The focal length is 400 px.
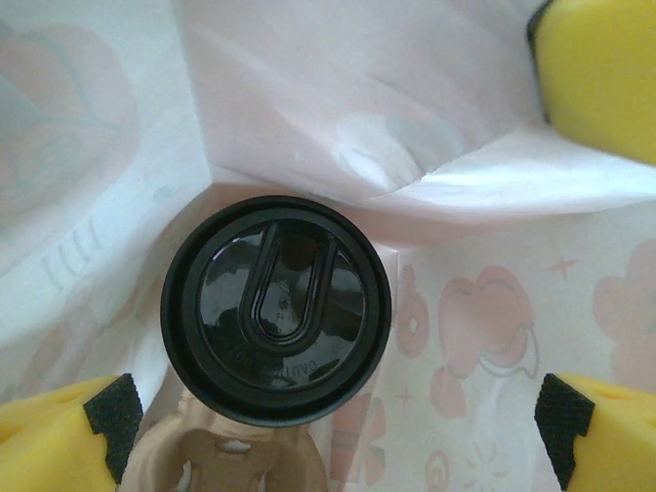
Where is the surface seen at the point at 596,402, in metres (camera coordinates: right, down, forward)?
(0.050, 0.029, 0.075)

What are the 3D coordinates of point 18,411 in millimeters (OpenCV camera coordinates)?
(-58, 31, 74)

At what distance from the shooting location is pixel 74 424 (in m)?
0.073

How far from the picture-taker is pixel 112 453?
0.279 ft

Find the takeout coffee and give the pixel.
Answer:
[278,308]

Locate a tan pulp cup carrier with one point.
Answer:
(220, 462)

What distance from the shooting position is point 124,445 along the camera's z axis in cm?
9.0

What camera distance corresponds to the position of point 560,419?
0.085 m

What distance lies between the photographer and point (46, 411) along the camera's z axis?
0.074 metres

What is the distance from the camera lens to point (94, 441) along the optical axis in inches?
3.11

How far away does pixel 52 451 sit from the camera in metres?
0.068

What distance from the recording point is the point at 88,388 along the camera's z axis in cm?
8.3
